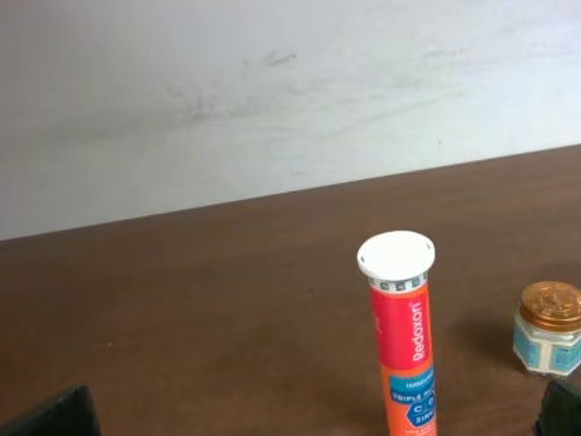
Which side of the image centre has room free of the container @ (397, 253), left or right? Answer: Left
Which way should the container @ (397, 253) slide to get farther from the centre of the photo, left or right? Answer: Right
